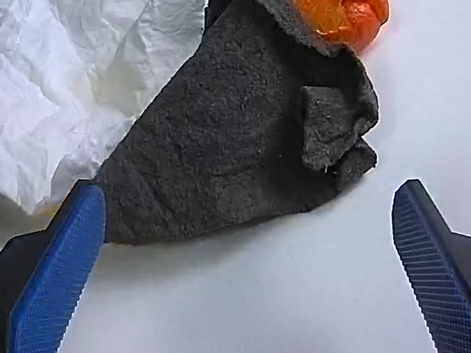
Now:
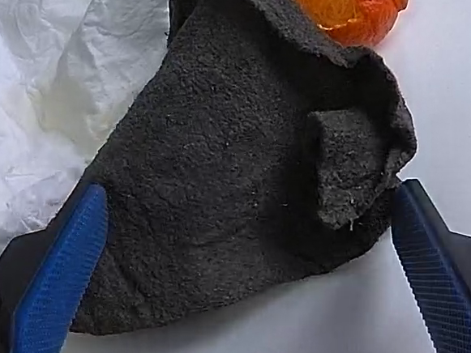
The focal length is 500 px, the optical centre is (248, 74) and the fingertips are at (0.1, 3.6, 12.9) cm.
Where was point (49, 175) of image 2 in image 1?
[107, 127]
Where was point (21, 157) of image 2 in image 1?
[80, 121]
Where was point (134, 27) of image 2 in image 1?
[177, 26]
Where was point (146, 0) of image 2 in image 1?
[187, 5]
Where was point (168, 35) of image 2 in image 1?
[203, 30]
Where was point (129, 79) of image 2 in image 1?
[171, 65]
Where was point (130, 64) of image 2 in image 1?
[173, 54]
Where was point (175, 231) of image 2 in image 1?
[200, 164]
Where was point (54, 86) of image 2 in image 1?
[111, 69]
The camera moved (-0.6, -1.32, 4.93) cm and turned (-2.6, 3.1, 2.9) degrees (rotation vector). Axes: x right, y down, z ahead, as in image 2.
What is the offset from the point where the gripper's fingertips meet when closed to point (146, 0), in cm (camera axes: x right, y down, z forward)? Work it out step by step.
Same point in image 1: (187, 5)
Lens distortion: small
Without the rotation = (187, 5) rotated by (2.6, -3.1, -2.9) degrees = (155, -15)
Shift in y = -15 - 0 = -15 px
Pixels from centre = -15 - 74 = -89 px
Depth = (focal length × move down - pixels from centre × move ahead) / shift = (500 × (-1.32) - (-89) × 4.93) / (-15) = (-660 - (-438.77)) / (-15) = -221.23 / (-15) = 14.7 cm
Right of the camera = (x - centre x) × depth / focal length = (146 - 248) × 14.7 / 500 = -3.0 cm
Down from the camera = (y - centre y) × depth / focal length = (0 - 74) × 14.7 / 500 = -2.2 cm
From the fingertips = (right, down, depth) - fingertips = (-3.0, -2.2, 14.7) - (0.1, 3.6, 12.9) = (-3.1, -5.8, 1.8) cm
Between the fingers? no
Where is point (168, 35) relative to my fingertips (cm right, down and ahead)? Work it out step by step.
Same point in image 1: (203, 30)
Lens distortion: small
Without the rotation = (203, 30) rotated by (2.6, -3.1, -2.9) degrees = (173, 10)
Shift in y = 10 - 35 = -25 px
Pixels from centre = 10 - 74 = -64 px
Depth = (focal length × move down - pixels from centre × move ahead) / shift = (500 × (-1.32) - (-64) × 4.93) / (-25) = (-660 - (-315.52)) / (-25) = -344.48 / (-25) = 13.8 cm
Right of the camera = (x - centre x) × depth / focal length = (168 - 248) × 13.8 / 500 = -2.2 cm
Down from the camera = (y - centre y) × depth / focal length = (35 - 74) × 13.8 / 500 = -1.1 cm
From the fingertips = (right, down, depth) - fingertips = (-2.2, -1.1, 13.8) - (0.1, 3.6, 12.9) = (-2.3, -4.7, 0.9) cm
Between the fingers? no
